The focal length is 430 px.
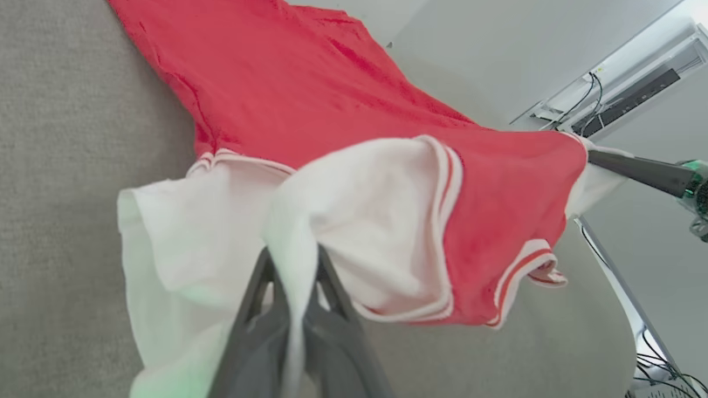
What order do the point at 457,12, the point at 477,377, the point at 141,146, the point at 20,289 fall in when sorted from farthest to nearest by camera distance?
the point at 457,12 → the point at 477,377 → the point at 141,146 → the point at 20,289

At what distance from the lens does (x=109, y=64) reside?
247mm

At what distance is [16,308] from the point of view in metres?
0.155

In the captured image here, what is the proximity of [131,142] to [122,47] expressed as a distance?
0.081 m

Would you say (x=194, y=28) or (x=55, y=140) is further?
(x=194, y=28)

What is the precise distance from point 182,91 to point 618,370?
1.601 feet

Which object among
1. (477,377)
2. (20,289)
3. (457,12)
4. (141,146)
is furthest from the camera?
(457,12)

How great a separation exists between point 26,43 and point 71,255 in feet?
0.448

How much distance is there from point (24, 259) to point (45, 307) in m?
0.023

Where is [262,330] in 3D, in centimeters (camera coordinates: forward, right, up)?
(7.4, -1.6, -2.3)

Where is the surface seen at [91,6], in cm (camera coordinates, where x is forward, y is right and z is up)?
(26.7, -17.6, 13.0)

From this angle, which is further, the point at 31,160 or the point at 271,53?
the point at 271,53

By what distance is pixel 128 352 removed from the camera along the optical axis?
0.174 m

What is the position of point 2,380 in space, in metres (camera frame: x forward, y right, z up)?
(0.142, -0.128, -0.067)

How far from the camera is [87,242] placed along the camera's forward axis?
0.603ft

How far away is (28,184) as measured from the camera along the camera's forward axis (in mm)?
180

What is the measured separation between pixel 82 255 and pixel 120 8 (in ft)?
0.623

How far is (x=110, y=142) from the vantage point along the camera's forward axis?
0.712ft

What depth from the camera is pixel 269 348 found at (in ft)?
0.233

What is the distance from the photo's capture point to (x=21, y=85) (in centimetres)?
20.4

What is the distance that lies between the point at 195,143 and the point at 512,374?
11.17 inches

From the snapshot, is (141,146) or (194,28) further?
(194,28)

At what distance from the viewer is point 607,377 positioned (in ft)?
1.464
